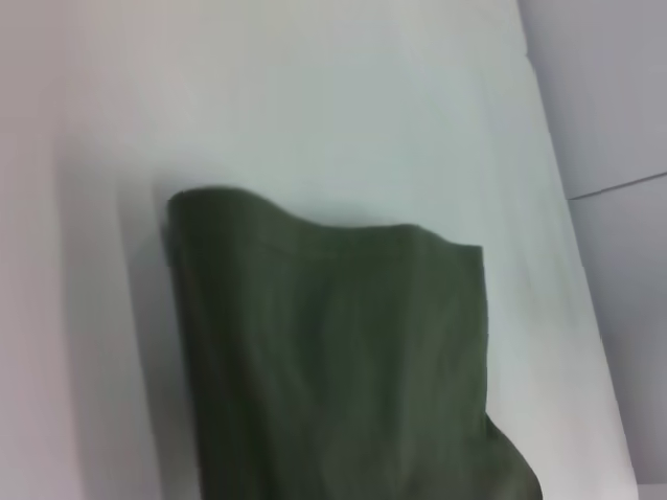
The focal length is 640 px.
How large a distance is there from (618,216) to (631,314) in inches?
4.92

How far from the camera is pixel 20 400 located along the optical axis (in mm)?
192

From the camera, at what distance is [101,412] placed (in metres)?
0.210

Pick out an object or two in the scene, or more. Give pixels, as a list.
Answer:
- shirt (344, 365)

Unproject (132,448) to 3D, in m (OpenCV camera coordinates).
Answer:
(-0.068, 0.067, 0.216)

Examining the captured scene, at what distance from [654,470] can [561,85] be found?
0.504 m

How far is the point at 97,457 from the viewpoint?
0.205m

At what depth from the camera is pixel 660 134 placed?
789mm

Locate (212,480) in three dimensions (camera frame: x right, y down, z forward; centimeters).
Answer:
(-4.3, 8.2, 22.8)

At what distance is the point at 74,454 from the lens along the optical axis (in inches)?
7.83

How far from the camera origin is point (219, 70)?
0.991 ft

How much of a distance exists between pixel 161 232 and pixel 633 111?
0.727m

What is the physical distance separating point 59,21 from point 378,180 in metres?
0.223

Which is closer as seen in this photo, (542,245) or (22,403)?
(22,403)

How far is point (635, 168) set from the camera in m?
0.806

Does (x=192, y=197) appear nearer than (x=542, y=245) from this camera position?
Yes

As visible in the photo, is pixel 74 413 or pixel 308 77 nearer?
pixel 74 413

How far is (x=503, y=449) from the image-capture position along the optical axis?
0.424 meters
